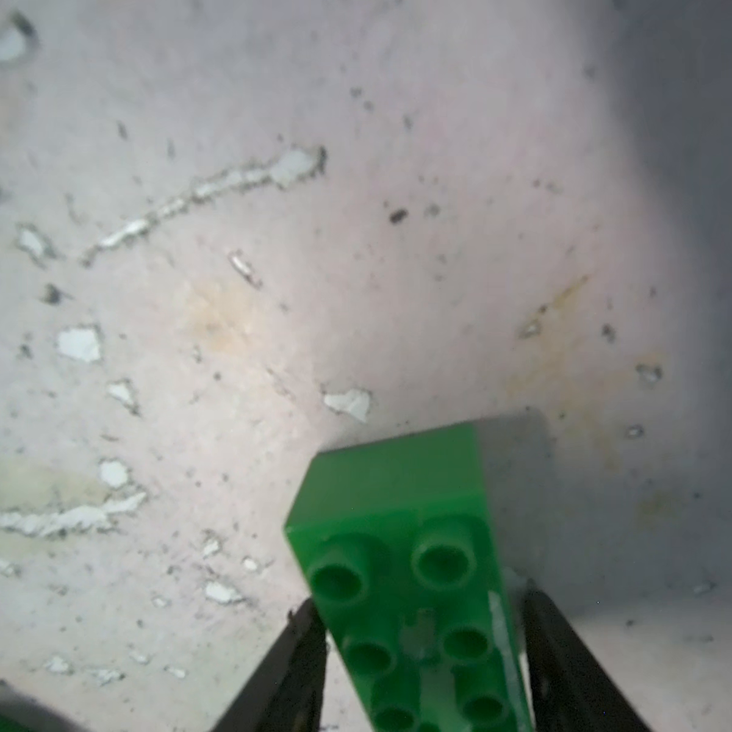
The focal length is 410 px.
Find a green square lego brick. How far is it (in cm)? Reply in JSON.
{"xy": [390, 537], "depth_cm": 6.5}
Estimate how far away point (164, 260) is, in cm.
7.0
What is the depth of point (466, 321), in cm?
7.2
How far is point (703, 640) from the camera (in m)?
0.10
